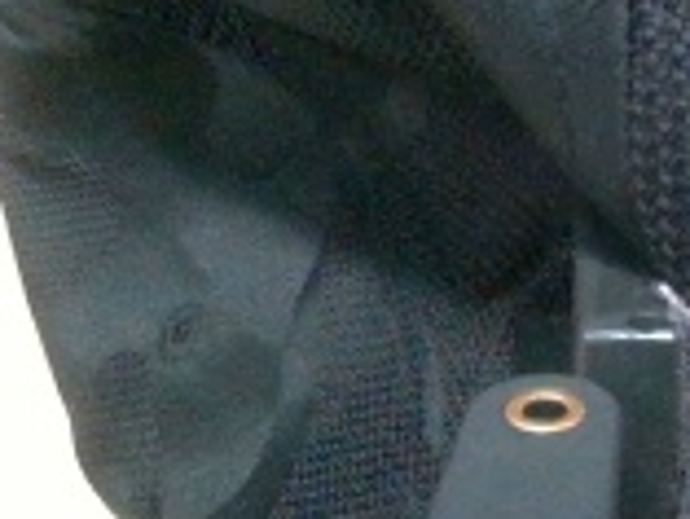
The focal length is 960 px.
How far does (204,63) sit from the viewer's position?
11.6 cm

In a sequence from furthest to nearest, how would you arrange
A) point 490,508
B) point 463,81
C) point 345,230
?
point 345,230 → point 463,81 → point 490,508

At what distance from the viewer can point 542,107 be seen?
3.21 inches

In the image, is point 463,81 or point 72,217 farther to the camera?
point 72,217

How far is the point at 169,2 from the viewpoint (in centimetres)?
11.2

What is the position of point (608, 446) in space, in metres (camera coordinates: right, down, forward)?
(0.019, 0.013, 0.066)

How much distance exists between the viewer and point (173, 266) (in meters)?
0.129

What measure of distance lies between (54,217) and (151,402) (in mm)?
26

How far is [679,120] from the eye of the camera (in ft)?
0.252

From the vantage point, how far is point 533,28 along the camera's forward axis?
0.080 metres

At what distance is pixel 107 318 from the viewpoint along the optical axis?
130 millimetres

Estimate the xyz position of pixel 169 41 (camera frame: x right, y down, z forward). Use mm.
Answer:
(-19, -25, 116)

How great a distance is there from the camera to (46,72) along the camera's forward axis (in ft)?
0.396

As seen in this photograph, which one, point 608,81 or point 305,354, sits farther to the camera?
point 305,354

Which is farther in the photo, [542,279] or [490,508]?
[542,279]

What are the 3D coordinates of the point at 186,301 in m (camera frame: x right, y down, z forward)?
(-0.019, 0.005, 0.128)

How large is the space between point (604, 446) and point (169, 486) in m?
0.077

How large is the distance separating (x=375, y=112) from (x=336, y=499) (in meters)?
0.046

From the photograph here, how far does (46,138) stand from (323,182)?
0.113 feet

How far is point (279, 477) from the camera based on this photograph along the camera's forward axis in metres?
0.121

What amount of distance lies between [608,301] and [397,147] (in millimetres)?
35

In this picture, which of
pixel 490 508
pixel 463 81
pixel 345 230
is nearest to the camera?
pixel 490 508

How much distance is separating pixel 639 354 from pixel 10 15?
8.1 centimetres
